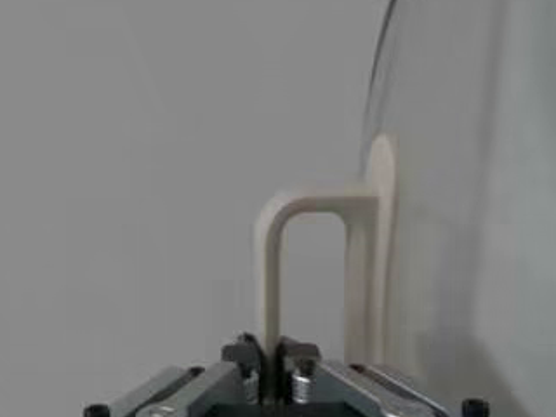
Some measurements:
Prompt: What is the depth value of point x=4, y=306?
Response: About 583 millimeters.

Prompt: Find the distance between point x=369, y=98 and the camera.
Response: About 541 millimeters.

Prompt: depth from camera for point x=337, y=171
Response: About 559 millimeters.

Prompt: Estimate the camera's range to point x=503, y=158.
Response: About 517 millimeters.

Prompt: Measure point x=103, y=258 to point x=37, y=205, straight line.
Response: About 84 millimeters.

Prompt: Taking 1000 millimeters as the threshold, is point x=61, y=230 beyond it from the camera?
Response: No.

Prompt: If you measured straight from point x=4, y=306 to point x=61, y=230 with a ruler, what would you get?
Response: About 109 millimeters.

